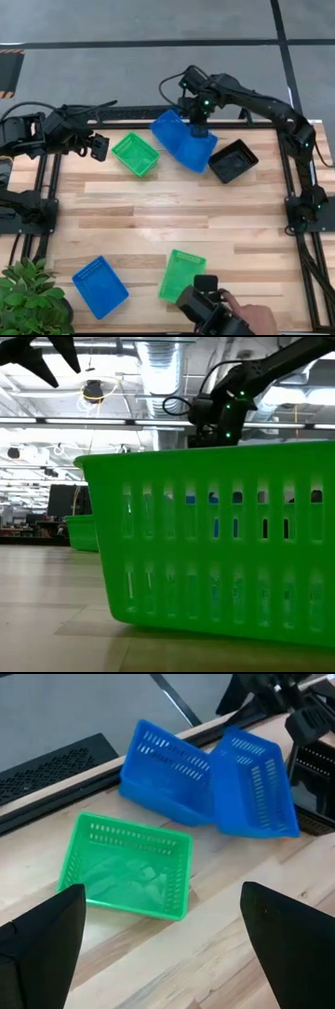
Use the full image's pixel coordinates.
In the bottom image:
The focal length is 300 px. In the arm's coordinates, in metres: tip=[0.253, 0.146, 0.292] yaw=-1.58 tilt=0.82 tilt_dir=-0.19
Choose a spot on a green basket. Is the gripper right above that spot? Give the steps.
Green basket: pixel (128, 864)
Going straight down, the gripper lands at: (99, 964)
Offset right in the image ≈ 0.035 m
Offset up in the image ≈ 0.136 m
Image right, in the arm's axes = (cos(yaw), sin(yaw)) = (cos(-1.58), sin(-1.58)) = (-0.009, -1.000)
Image up, in the arm's axes = (-sin(yaw), cos(yaw)) = (1.000, -0.009)
Move = offset right · image right + offset up · image up = 0.035 · (-0.009, -1.000) + 0.136 · (1.000, -0.009) = (0.136, -0.036) m
New position = tip + move = (0.253, 0.146) + (0.136, -0.036) = (0.389, 0.110) m
Length of the move = √(0.136² + (-0.036)²) = 0.141 m
Lined up (within 0.02 m)? 0.141 ≥ 0.02, so no
